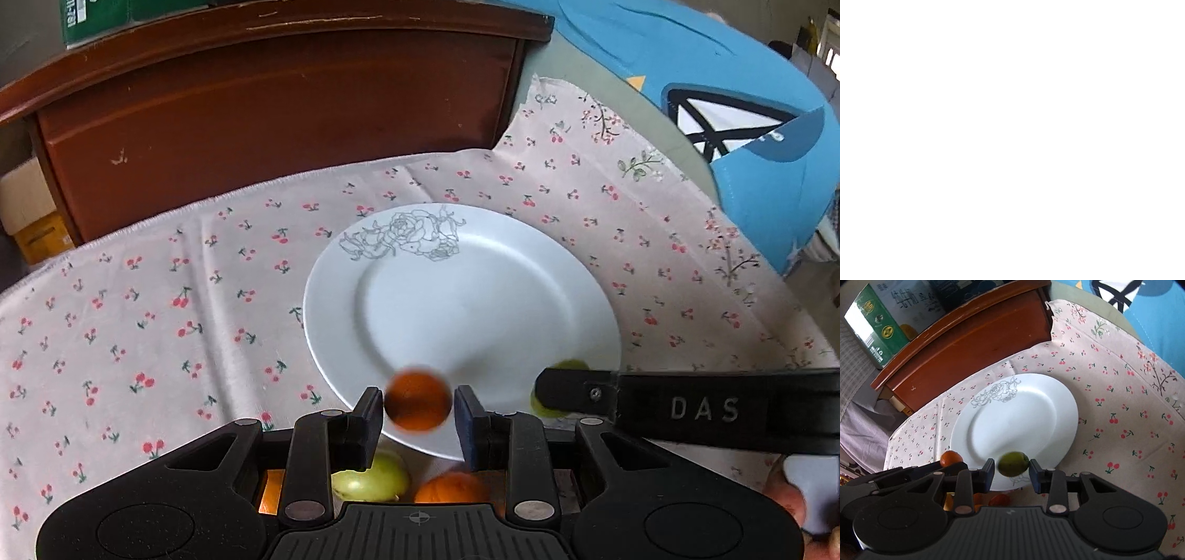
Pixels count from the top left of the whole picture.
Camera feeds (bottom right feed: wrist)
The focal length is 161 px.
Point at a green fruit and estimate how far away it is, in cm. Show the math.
Location: (1013, 464)
Edges: (1013, 451), (1013, 477)
Size in the image = 477 − 451 = 26 px
Real size ≈ 2.4 cm
Distance = focal length × real size / size in the image = 161 × 2.4 / 26 = 14.9 cm
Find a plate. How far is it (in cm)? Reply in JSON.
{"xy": [1012, 420], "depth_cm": 24.7}
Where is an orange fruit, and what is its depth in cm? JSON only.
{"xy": [951, 457], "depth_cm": 17.7}
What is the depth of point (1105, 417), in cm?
18.8
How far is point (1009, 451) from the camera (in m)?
0.22
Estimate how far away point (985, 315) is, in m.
0.27
